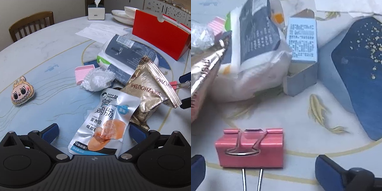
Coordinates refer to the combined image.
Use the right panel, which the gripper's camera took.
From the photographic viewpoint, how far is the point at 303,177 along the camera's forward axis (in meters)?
0.17

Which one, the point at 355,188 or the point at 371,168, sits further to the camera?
the point at 371,168

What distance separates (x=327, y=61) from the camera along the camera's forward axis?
0.824 feet

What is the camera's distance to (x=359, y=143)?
0.19m

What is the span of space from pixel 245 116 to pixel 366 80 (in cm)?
13.1

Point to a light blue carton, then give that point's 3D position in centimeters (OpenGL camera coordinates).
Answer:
(302, 49), at (1.6, 4.5, -21.7)

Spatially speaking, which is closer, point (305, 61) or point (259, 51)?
point (259, 51)

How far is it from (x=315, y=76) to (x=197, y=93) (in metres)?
0.11

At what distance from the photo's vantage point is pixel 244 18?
0.23 meters

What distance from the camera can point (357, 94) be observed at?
0.735 ft

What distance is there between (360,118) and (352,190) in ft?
0.45

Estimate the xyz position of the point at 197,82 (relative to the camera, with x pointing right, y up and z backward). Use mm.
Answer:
(-67, 11, -166)

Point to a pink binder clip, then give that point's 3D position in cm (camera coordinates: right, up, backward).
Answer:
[251,147], at (-2.5, -3.8, -16.3)

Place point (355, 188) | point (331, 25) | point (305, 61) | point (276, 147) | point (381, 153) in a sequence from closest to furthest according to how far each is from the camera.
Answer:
point (355, 188) < point (276, 147) < point (381, 153) < point (305, 61) < point (331, 25)

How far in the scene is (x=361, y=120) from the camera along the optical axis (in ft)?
0.68

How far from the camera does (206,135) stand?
0.20m

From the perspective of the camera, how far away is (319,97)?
0.22m

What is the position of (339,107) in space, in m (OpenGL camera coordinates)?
(0.050, -0.011, -0.215)

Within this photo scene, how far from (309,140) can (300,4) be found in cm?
21.8
